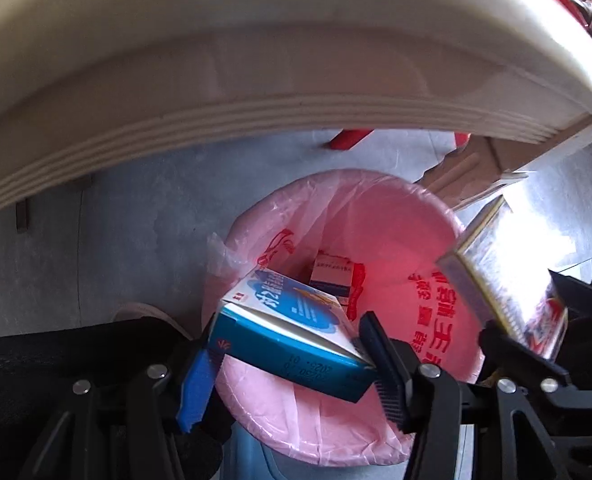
How far into the scene is the pink-lined trash bin located at 385,240, counting from the camera? I need it in centimeters. Number only. -> 31.7
Please tell me the depth of the tilted blue cardboard medicine box located at 291,343 as seen from the camera. I need it in centimeters. Number only. -> 8.4
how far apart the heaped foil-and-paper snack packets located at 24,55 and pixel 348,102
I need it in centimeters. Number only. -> Not in view.
which one is more distant pixel 142,152 or pixel 167,184 -> pixel 167,184
